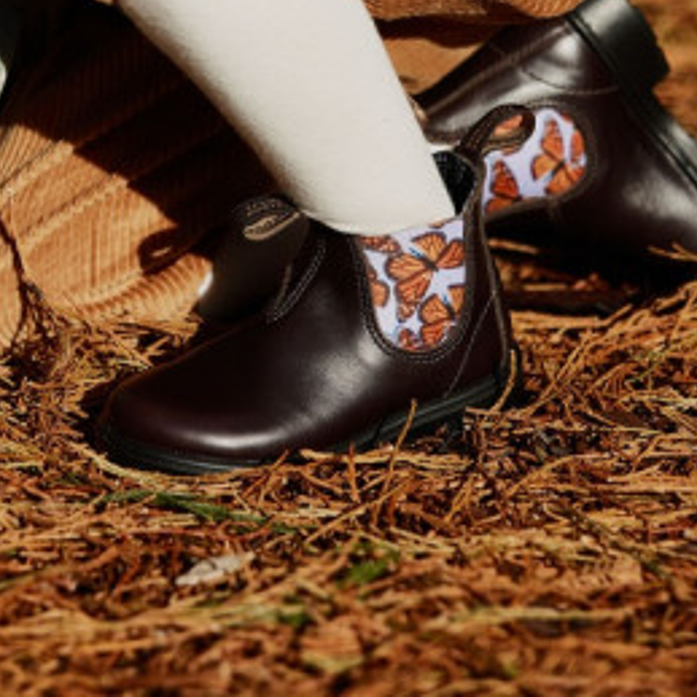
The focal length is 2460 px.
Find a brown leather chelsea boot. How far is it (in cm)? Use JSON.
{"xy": [335, 351], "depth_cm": 118.8}
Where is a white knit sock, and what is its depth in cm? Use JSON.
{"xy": [302, 87], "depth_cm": 114.7}
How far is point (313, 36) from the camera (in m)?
1.14
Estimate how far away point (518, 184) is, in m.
1.36
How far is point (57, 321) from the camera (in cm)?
128.8
